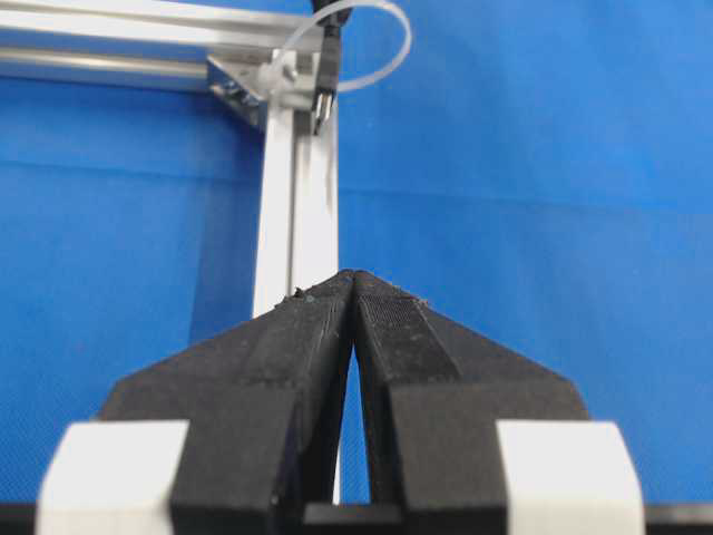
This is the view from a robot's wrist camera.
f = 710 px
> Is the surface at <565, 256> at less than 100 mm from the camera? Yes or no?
No
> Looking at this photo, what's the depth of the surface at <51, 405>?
Around 238 mm
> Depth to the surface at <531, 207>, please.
Around 328 mm
